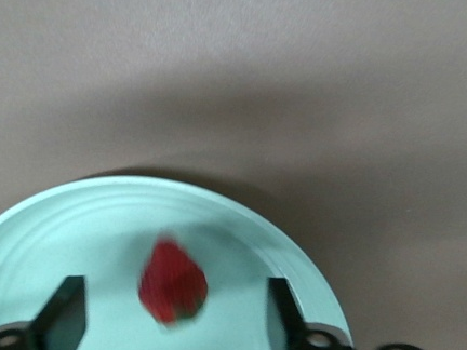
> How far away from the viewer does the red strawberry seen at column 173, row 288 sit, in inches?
about 7 inches
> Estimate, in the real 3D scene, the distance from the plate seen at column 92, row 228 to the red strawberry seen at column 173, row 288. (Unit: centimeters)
about 5 centimeters
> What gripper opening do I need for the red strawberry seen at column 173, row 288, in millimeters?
about 31 millimeters
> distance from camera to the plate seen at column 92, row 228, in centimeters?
about 20 centimeters
